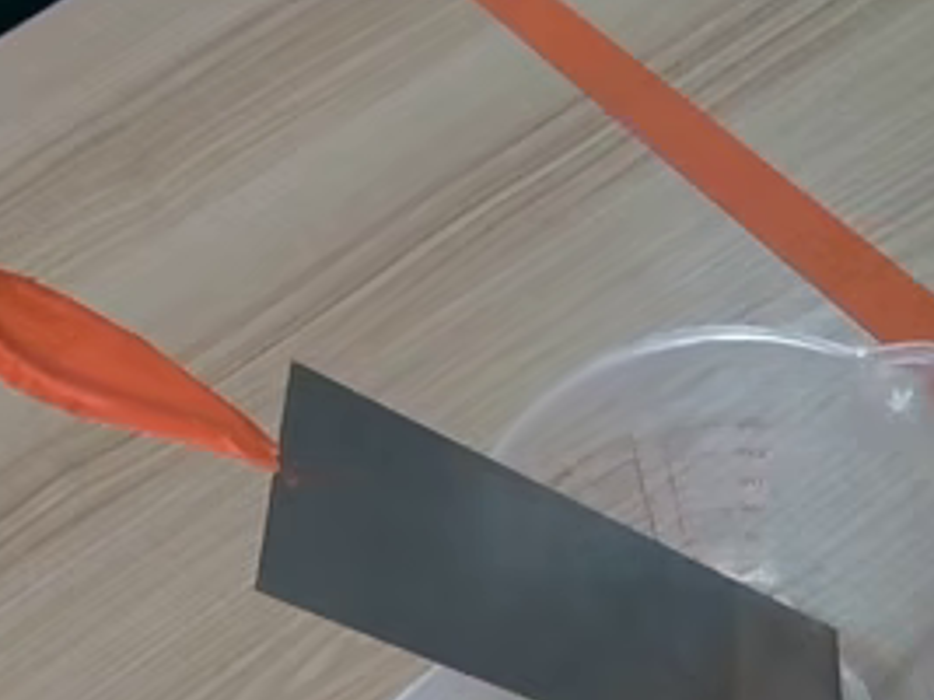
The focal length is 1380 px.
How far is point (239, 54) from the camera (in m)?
0.49
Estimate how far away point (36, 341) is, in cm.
22.0
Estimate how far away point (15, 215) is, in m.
0.48
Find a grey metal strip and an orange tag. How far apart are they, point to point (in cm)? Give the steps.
Grey metal strip: at (543, 607), depth ≈ 25.2 cm
Orange tag: at (99, 358), depth ≈ 22.2 cm
Offset in the image plane ≈ 8.8 cm
Depth offset = 25.2 - 22.2 = 3.0 cm
Total distance = √(offset in the image plane² + depth offset²) = √(8.8² + 3.0²) = 9.3 cm
